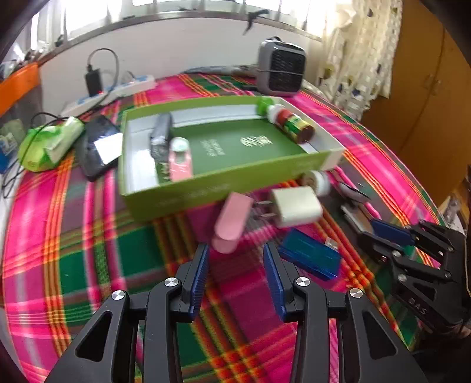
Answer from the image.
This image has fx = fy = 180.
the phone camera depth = 18.2 centimeters
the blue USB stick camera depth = 12.2 centimeters
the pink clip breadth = 2.1 centimeters
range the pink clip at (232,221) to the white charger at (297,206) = 5.6 centimeters
